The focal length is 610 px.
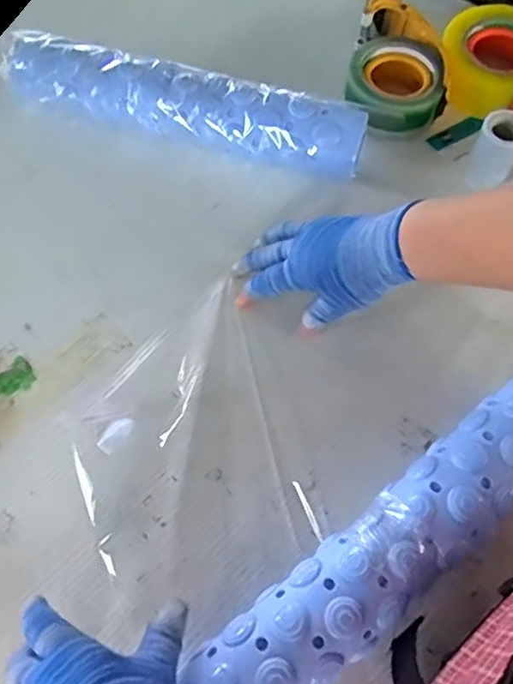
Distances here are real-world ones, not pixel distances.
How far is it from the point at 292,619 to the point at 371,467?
15.3cm

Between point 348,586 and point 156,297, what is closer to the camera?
point 348,586

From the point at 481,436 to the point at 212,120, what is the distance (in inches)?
14.55

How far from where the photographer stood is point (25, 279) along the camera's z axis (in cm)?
56.0

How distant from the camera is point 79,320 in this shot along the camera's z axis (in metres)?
0.550

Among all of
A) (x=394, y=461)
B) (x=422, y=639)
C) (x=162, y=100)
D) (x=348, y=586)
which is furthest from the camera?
(x=162, y=100)

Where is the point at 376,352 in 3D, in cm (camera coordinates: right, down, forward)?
(10.8, 1.0, 54.6)

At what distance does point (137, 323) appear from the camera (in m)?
0.549

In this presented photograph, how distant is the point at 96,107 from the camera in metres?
0.580

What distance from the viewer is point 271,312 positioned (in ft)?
1.814

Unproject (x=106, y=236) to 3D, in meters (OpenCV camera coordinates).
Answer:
(-0.141, -0.100, 0.570)

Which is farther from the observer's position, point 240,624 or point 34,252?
point 34,252

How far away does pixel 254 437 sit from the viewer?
51.7cm

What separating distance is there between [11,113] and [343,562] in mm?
500

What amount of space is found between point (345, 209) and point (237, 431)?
0.249 m

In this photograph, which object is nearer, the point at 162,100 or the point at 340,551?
the point at 340,551

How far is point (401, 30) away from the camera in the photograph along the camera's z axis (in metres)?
0.631

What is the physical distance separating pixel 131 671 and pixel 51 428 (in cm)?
22.3

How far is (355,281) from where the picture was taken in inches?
18.53

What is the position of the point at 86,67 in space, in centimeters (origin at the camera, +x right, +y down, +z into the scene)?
(-16.2, -26.1, 57.0)

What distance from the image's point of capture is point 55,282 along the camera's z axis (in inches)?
22.07

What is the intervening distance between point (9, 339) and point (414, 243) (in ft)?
1.168

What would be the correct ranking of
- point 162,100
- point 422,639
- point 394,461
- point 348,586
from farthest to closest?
1. point 162,100
2. point 394,461
3. point 422,639
4. point 348,586
